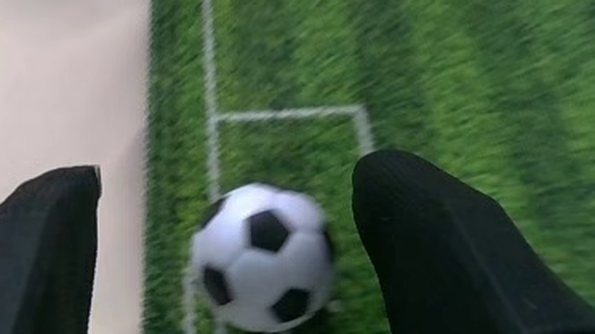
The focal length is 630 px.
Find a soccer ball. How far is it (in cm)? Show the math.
Location: (261, 243)
Edges: (262, 184), (262, 331)
Size in pixels = 331 - 184 = 147 px
Physical size ≈ 2.2 cm
Depth = focal length × physical size / size in pixels = 630 × 2.2 / 147 = 9.4 cm
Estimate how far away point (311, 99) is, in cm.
12.5
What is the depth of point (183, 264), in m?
0.109
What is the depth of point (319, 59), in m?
0.129
